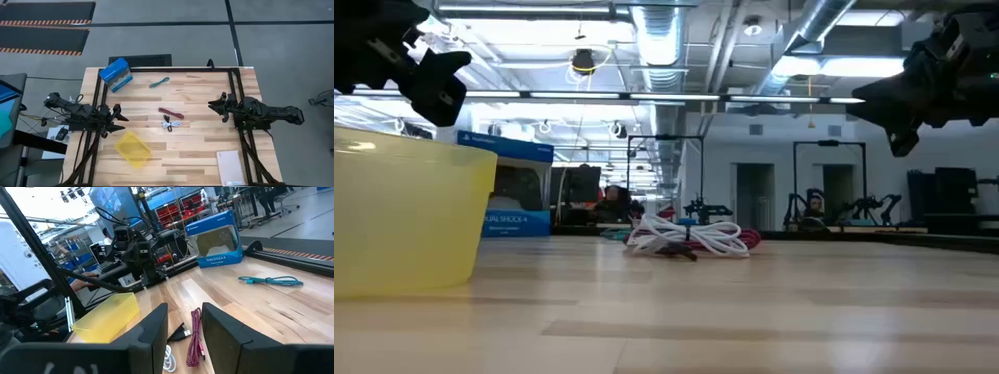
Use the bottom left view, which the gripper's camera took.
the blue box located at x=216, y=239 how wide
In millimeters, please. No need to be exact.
177 mm
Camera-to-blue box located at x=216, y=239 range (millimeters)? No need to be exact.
620 mm
